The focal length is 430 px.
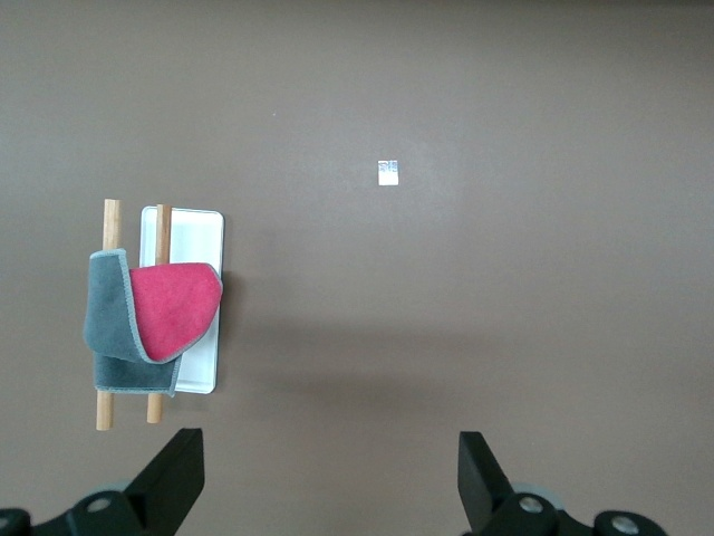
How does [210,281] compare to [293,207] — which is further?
[293,207]

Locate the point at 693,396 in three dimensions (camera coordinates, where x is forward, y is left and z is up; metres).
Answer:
(0.557, -0.432, -0.161)

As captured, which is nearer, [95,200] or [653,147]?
[653,147]

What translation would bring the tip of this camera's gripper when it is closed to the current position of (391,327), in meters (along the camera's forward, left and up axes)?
(0.402, -0.050, -0.009)

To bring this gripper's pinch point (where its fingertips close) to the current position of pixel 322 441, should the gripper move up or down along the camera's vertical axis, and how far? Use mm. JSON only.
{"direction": "down", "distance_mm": 165}

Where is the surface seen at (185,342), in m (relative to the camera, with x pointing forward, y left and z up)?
(0.479, 0.194, -0.077)

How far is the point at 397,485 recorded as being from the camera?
582 millimetres

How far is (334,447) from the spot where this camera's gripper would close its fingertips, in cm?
45.3

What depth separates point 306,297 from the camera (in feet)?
1.86

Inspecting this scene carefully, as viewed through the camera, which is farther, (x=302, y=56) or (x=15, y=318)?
(x=15, y=318)

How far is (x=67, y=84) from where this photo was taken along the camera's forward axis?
560 mm

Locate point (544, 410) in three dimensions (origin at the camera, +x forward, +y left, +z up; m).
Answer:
(0.566, -0.243, -0.181)

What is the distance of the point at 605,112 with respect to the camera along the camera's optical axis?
535 mm

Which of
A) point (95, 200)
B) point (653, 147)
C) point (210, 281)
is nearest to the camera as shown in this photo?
point (210, 281)

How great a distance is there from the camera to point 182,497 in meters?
0.13

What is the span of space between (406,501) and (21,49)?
783 millimetres

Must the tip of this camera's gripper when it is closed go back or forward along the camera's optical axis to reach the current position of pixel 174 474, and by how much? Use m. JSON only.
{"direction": "back", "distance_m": 0.039}

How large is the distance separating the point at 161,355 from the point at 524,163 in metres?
0.48

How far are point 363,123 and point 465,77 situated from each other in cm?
14.0

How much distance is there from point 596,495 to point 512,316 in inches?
10.54

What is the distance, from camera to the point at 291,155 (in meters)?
0.56

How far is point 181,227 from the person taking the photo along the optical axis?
56.4cm

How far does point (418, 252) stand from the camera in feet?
1.83

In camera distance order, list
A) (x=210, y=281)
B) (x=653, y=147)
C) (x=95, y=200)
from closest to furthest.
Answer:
(x=210, y=281) < (x=653, y=147) < (x=95, y=200)

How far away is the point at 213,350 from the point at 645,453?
586 mm

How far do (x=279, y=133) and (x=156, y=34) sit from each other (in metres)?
0.20

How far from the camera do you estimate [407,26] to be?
53.7 centimetres
